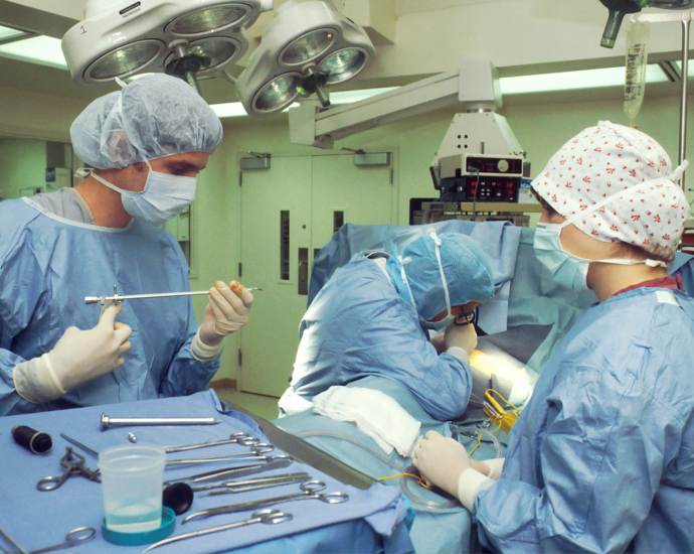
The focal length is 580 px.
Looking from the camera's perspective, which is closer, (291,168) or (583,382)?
(583,382)

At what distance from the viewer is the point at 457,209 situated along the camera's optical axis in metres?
2.67

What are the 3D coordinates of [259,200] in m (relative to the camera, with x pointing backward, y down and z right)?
(-4.98, -0.65, -0.75)

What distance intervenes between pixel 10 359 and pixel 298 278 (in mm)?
3650

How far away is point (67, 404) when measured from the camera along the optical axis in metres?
1.32

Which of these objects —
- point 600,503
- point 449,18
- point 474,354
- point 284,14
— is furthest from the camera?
point 449,18

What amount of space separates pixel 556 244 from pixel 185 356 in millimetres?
990

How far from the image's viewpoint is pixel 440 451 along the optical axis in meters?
1.33

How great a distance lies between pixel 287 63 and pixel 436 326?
3.95ft

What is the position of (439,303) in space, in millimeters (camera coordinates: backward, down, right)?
(-2115, 97, 336)

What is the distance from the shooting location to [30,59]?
2.99m

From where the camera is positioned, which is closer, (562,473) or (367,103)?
(562,473)

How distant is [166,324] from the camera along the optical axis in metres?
1.55

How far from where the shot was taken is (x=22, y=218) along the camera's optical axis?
4.38 feet

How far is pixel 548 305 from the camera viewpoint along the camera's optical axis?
215 centimetres

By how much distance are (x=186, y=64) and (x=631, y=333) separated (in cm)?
134

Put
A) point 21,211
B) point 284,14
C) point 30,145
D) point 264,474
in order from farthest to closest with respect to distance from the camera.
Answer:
1. point 30,145
2. point 284,14
3. point 21,211
4. point 264,474

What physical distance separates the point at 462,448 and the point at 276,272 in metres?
3.69

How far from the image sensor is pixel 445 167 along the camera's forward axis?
2562 mm

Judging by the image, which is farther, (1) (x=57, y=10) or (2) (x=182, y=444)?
(1) (x=57, y=10)

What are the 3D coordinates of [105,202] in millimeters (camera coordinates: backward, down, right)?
(-1471, -188, -614)

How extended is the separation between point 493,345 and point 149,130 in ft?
4.80

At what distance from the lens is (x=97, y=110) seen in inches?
56.5
